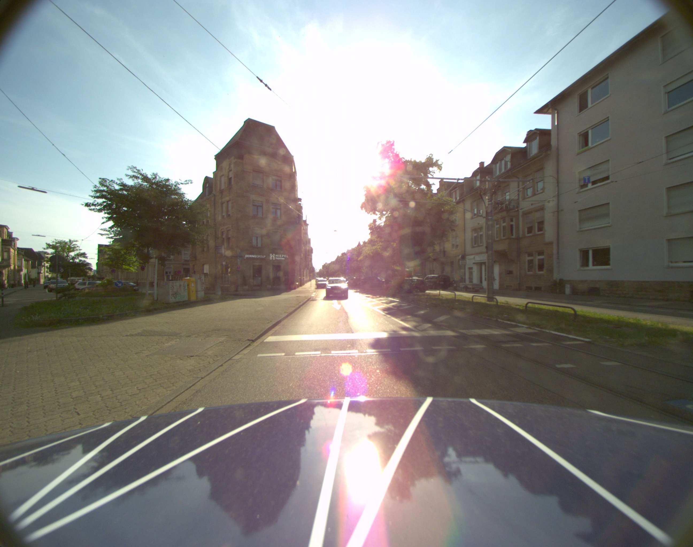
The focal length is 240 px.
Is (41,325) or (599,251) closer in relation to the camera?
(41,325)

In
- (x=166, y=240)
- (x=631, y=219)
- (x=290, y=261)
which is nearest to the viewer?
(x=166, y=240)

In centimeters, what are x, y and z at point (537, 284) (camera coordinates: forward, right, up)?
(2150, 1676, -69)

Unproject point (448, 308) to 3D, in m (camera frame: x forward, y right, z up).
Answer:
(11.96, 4.93, -1.60)

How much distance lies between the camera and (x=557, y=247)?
19709mm

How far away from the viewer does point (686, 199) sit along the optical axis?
507 inches

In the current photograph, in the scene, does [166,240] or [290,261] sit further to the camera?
[290,261]

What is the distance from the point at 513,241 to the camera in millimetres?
23421

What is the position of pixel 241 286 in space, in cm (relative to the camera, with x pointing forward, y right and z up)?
(2744, -1195, -116)

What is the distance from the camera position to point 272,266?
29349mm

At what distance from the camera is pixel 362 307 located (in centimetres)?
1392

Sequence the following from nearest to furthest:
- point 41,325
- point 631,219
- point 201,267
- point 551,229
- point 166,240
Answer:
point 41,325 → point 166,240 → point 631,219 → point 551,229 → point 201,267

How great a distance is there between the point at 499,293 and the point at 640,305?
35.3 feet

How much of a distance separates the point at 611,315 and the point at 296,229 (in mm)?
28681

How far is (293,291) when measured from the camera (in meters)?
28.1

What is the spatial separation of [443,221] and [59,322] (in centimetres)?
2076

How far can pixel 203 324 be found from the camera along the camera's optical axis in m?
7.88

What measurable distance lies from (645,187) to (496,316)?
1462 cm

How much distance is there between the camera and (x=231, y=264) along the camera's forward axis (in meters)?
27.9

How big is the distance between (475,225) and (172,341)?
3208 centimetres

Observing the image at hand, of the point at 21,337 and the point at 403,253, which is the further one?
the point at 403,253

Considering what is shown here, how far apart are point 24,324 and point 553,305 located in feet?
76.7

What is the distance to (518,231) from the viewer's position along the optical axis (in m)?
23.5
